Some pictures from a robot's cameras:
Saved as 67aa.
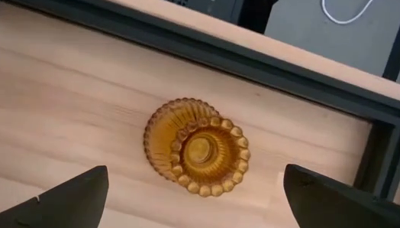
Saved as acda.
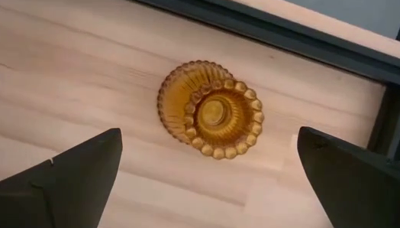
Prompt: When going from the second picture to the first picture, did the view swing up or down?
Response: Up.

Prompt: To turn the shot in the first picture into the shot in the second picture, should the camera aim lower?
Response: Yes.

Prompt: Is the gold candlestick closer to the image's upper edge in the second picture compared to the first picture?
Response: Yes.

